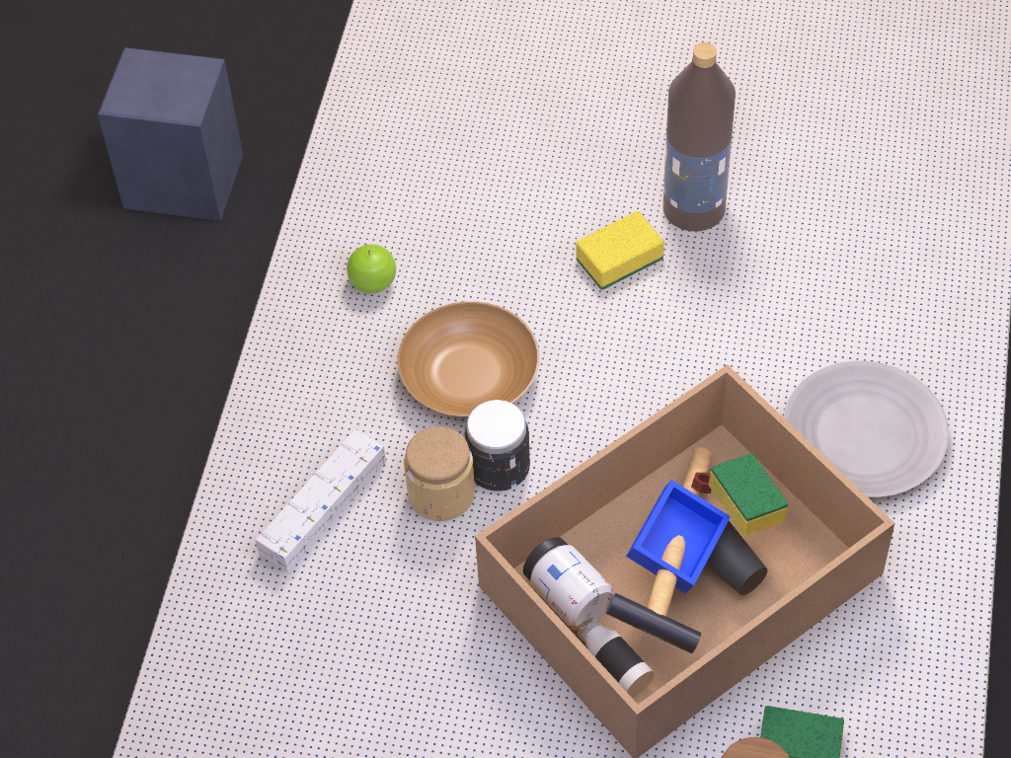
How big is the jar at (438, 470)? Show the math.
True span ≈ 12.0 cm
Edge pixels: (435, 426), (443, 520)
Apparent span = √((443 − 435)² + (520 − 426)²) = 94 px
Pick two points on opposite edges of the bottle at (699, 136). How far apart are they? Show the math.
True span ≈ 8.5 cm
Edge pixels: (666, 134), (730, 139)
Apparent span = √((730 − 666)² + (139 − 134)²) = 64 px
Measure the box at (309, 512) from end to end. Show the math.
True span ≈ 20.7 cm
Edge pixels: (268, 560), (373, 440)
Apparent span = √((373 − 268)² + (560 − 440)²) = 159 px
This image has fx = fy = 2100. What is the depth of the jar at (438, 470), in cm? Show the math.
Depth = focal length × true span / apparent span = 2100 × 12.0 / 94 = 268.1 cm
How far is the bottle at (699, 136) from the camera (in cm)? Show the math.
Depth = focal length × true span / apparent span = 2100 × 8.5 / 64 = 278.9 cm
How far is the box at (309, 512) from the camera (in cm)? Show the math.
Depth = focal length × true span / apparent span = 2100 × 20.7 / 159 = 273.4 cm
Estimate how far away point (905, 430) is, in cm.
271.4
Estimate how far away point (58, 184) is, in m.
4.011
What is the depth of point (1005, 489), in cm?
355.5
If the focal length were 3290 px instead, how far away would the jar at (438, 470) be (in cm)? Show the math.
Depth = focal length × true span / apparent span = 3290 × 12.0 / 94 = 420.0 cm
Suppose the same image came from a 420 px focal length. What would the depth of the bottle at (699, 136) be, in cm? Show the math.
Depth = focal length × true span / apparent span = 420 × 8.5 / 64 = 55.8 cm
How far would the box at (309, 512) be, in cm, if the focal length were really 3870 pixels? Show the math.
Depth = focal length × true span / apparent span = 3870 × 20.7 / 159 = 503.8 cm
